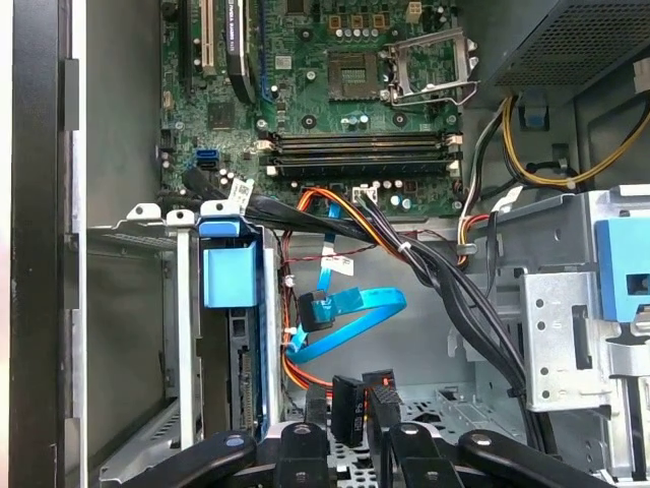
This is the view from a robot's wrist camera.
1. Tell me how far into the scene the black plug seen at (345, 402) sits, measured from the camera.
0.160 m
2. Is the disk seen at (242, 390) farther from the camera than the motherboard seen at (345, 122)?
no
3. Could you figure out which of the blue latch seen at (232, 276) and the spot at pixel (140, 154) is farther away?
the spot at pixel (140, 154)
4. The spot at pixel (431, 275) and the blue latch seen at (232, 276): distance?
0.137 m
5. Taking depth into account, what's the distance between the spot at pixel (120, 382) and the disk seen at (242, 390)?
0.103 m
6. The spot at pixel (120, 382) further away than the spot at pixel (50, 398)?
yes
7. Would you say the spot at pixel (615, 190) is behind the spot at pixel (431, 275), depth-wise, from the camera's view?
no
